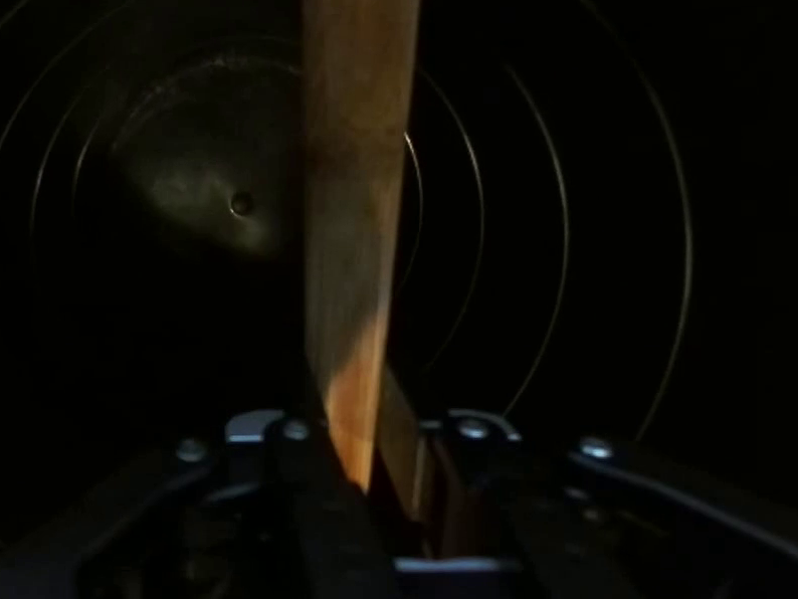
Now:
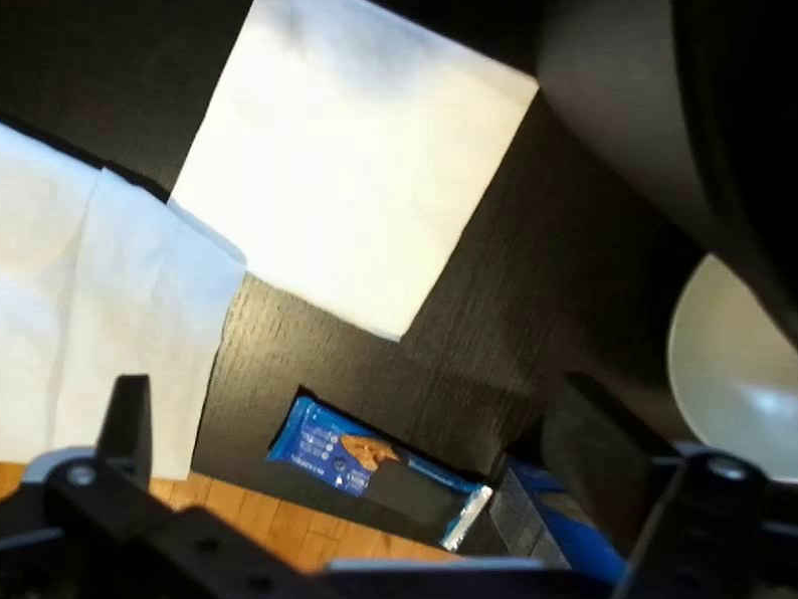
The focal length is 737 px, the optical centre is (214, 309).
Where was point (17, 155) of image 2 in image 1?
out of view
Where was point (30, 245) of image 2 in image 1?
out of view
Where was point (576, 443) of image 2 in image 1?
on the gripper
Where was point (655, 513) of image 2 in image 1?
on the gripper
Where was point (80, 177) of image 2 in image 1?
out of view
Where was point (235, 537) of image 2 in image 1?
on the gripper
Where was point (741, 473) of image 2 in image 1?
on the gripper
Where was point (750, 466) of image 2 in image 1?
on the gripper
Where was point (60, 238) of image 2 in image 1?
out of view
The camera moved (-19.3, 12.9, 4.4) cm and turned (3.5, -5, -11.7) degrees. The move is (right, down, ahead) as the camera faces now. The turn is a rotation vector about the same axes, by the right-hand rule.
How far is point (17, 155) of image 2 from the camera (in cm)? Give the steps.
In image 1: out of view, so can't triangulate
Depth by eye ≈ 42.6 cm
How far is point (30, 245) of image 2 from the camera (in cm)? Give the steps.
In image 1: out of view, so can't triangulate
Depth by eye ≈ 43.9 cm
